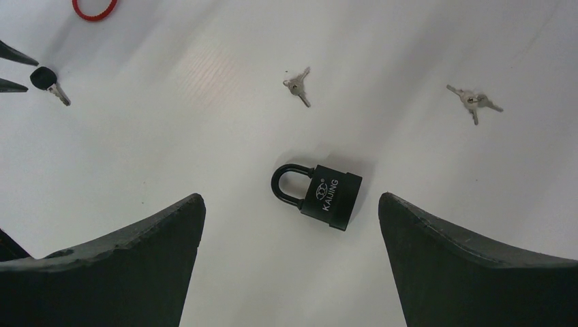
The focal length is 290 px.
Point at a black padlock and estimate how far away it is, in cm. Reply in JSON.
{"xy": [328, 204], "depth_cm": 28.8}
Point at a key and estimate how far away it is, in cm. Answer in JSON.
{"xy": [43, 76], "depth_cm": 35.7}
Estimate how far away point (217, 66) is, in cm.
35.4
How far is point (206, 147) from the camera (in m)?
0.333
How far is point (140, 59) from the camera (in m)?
0.361
